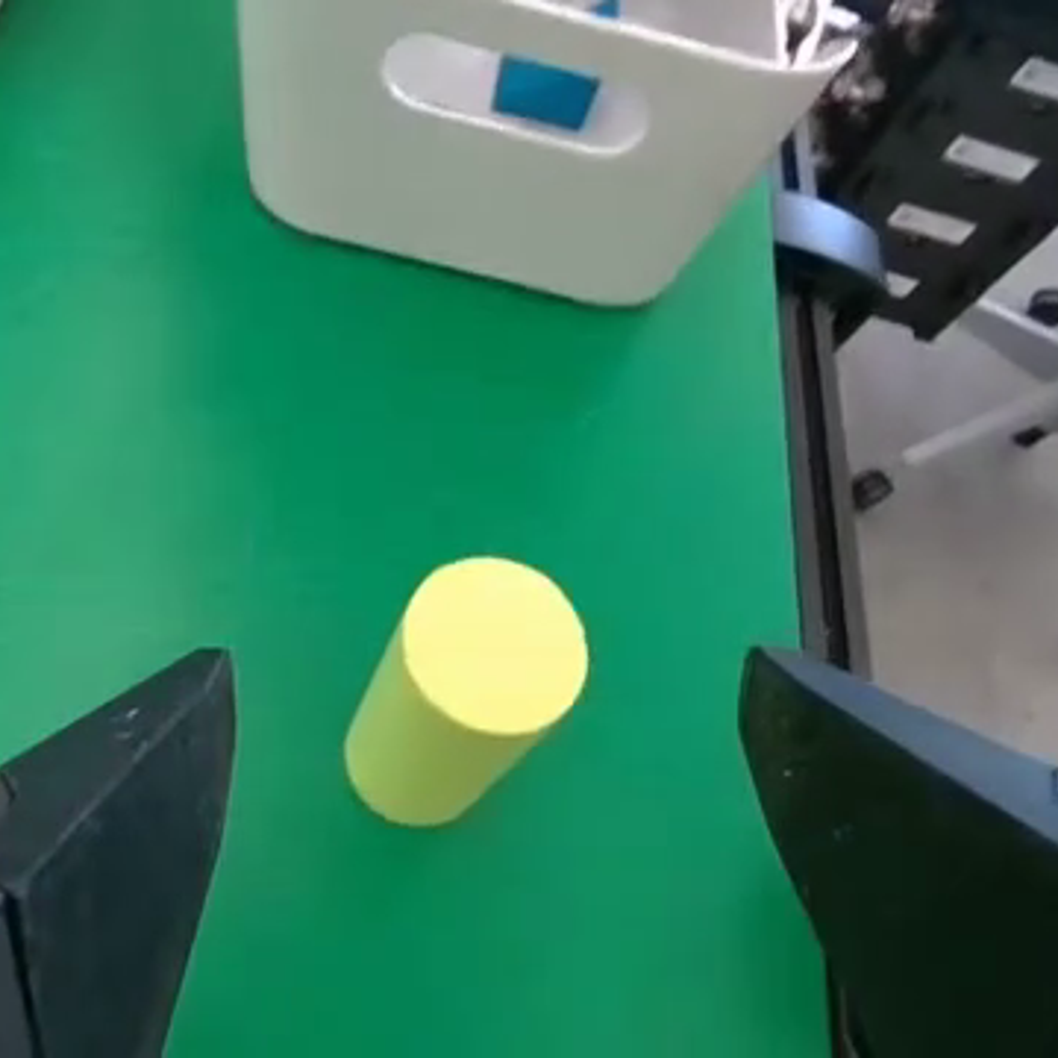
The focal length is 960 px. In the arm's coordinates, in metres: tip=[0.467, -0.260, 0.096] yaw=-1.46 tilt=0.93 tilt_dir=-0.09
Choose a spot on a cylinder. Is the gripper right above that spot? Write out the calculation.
Cylinder: pixel (456, 692)
Where the gripper would land: (324, 878)
Gap right in the image: about 0.008 m
Gap up in the image: about 0.014 m
Image right, in the arm's axes = (cos(yaw), sin(yaw)) = (cos(-1.46), sin(-1.46)) = (0.111, -0.994)
Image up, in the arm's axes = (-sin(yaw), cos(yaw)) = (0.994, 0.111)
Move = gap right * image right + gap up * image up = 0.008 * (0.111, -0.994) + 0.014 * (0.994, 0.111) = (0.015, -0.006) m
Goal = tip + move = (0.467, -0.260) + (0.015, -0.006) = (0.482, -0.266) m
Length of the move = sqrt(0.015^2 + (-0.006)^2) = 0.016 m
Lined up (within 0.02 m)? 0.016 < 0.02, so yes
